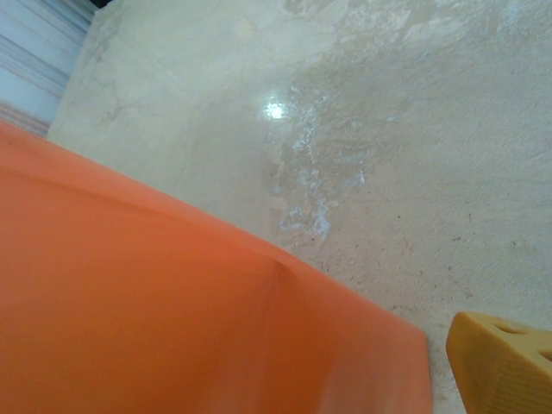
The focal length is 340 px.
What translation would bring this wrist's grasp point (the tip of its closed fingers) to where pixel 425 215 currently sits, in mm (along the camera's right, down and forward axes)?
(92, -28, 112)

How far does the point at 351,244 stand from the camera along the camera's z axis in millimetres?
225

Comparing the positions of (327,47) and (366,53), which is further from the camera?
(327,47)

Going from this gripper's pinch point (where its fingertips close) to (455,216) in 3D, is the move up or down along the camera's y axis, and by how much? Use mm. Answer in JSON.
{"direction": "up", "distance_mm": 27}

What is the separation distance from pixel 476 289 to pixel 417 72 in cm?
15.2

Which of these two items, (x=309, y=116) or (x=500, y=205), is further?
(x=309, y=116)

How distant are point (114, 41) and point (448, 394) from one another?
0.634 m

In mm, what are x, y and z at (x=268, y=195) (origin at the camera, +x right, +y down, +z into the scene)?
(-4, -8, 276)

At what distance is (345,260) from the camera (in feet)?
0.735

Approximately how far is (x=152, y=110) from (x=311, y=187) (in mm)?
261

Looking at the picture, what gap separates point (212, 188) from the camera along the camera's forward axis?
31.4 cm

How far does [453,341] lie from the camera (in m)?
0.092

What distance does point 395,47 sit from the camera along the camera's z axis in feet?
0.840

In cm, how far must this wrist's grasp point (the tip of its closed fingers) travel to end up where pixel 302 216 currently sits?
16.2

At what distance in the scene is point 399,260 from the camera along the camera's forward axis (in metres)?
0.205

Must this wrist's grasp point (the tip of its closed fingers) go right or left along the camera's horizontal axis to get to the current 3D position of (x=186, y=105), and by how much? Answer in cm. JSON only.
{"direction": "left", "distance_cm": 9.8}

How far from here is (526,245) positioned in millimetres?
174

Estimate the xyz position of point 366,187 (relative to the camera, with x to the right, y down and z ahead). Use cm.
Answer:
(6.3, -1.2, 23.2)

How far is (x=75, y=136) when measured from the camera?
512mm

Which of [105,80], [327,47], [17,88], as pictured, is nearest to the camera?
[327,47]

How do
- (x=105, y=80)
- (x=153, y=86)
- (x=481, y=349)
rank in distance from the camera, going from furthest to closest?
(x=105, y=80) → (x=153, y=86) → (x=481, y=349)

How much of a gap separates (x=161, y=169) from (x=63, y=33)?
468 millimetres

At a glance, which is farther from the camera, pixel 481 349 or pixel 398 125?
pixel 398 125

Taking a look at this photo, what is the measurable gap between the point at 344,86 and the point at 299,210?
0.106 meters

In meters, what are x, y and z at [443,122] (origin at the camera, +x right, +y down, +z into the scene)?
(0.110, -0.053, 0.218)

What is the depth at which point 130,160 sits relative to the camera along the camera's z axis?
1.329 ft

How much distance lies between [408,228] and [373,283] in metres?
0.040
